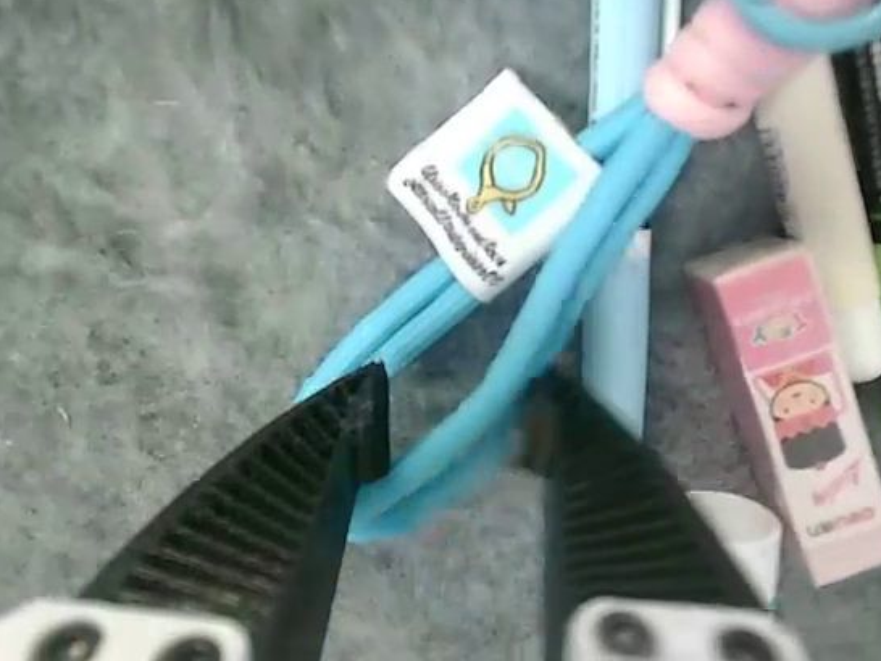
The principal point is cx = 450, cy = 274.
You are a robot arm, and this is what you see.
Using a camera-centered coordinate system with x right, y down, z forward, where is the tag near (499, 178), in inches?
(0.3, -0.6, 4.8)
